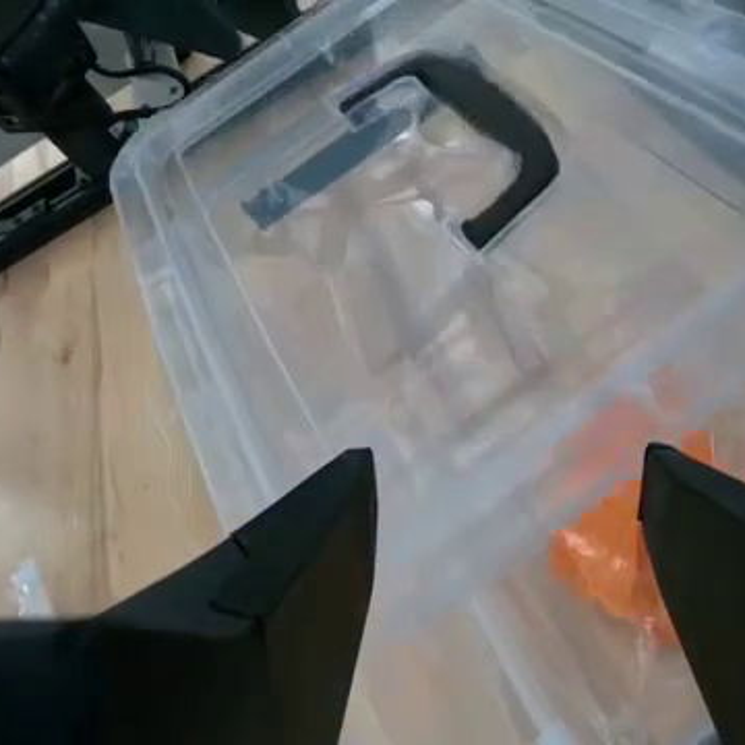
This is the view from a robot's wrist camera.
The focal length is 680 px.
> Gripper aimed at the black-handled lid seen at 491,145, within 30 millimeters? Answer yes or no.
no
> How far ahead of your fingertips is the black-handled lid seen at 491,145, counting only the way the gripper faces? Give it in millimeters.
About 372 millimeters.
